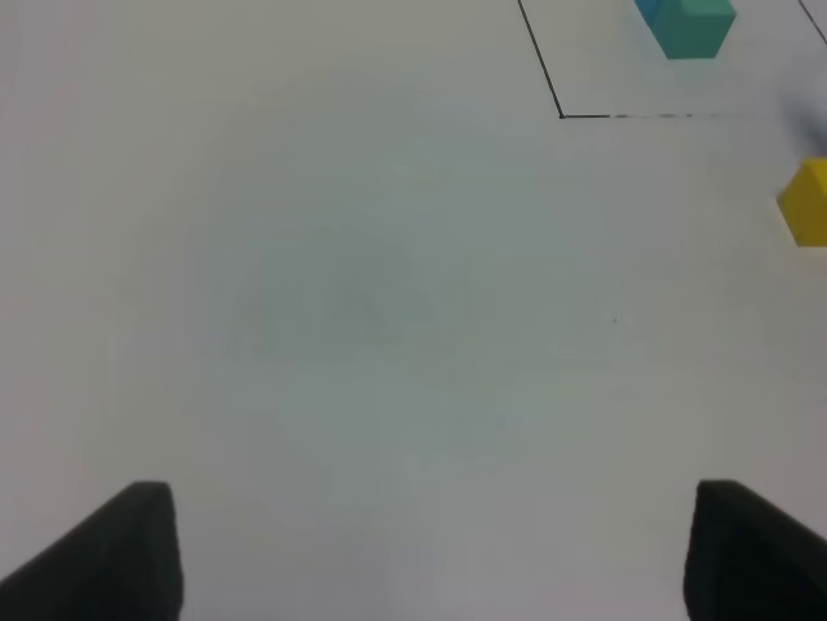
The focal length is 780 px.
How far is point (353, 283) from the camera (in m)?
0.430
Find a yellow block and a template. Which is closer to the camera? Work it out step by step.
Yellow block: at (808, 199), depth ≈ 48.2 cm
Template: at (607, 71), depth ≈ 56.1 cm
Compare the depths: 48.2 < 56.1
Closer to the camera: yellow block
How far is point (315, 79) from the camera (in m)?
0.532
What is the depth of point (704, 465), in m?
0.379
